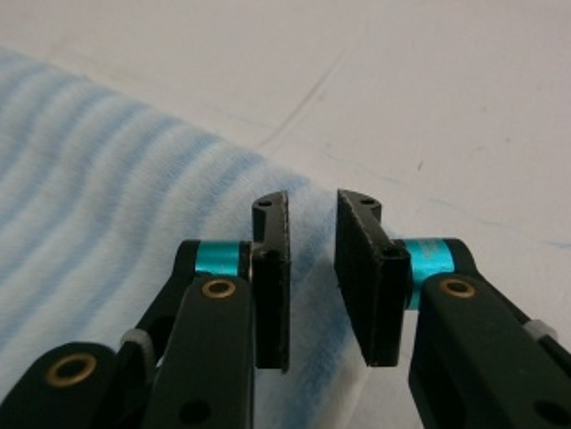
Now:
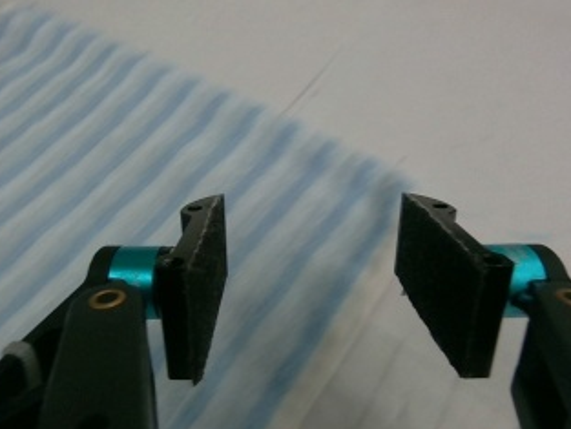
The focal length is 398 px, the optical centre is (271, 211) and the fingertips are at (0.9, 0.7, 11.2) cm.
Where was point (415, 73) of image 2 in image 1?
[424, 75]
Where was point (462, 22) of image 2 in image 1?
[467, 21]
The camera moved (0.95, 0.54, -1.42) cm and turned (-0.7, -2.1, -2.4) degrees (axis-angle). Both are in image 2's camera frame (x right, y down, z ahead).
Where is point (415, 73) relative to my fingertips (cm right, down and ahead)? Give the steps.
Same point in image 1: (424, 75)
Lens distortion: small
With the camera's turn undone = (424, 75) rotated by (0.7, 2.1, 2.4) degrees = (447, 74)
Shift in x = 447 − 415 = 32 px
Pixels from centre = 447 − 271 = 176 px
Depth = (focal length × move right − pixels from centre × move ahead) ÷ shift = (398 × 0.95 − 176 × (-1.42)) ÷ 32 = (378.1 − (-249.92)) ÷ 32 = 628.02 ÷ 32 = 19.6 cm
Right of the camera = (x − centre x) × depth ÷ focal length = (415 − 271) × 19.6 ÷ 398 = 7.1 cm
Down from the camera = (y − centre y) × depth ÷ focal length = (73 − 211) × 19.6 ÷ 398 = -6.8 cm
From the fingertips = (right, down, depth) − fingertips = (7.1, -6.8, 19.6) − (0.9, 0.7, 11.2) = (6.2, -7.5, 8.4) cm
Would the fingertips close on that exact spot? no
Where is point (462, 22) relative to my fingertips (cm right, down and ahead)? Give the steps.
Same point in image 1: (467, 21)
Lens distortion: small
With the camera's turn undone = (467, 21) rotated by (0.7, 2.1, 2.4) degrees = (495, 20)
Shift in x = 495 − 462 = 33 px
Pixels from centre = 495 − 271 = 224 px
Depth = (focal length × move right − pixels from centre × move ahead) ÷ shift = (398 × 0.95 − 224 × (-1.42)) ÷ 33 = (378.1 − (-318.08)) ÷ 33 = 696.18 ÷ 33 = 21.1 cm
Right of the camera = (x − centre x) × depth ÷ focal length = (462 − 271) × 21.1 ÷ 398 = 10.1 cm
Down from the camera = (y − centre y) × depth ÷ focal length = (22 − 211) × 21.1 ÷ 398 = -10.0 cm
From the fingertips = (right, down, depth) − fingertips = (10.1, -10.0, 21.1) − (0.9, 0.7, 11.2) = (9.2, -10.7, 9.9) cm
Would the fingertips close on that exact spot? no
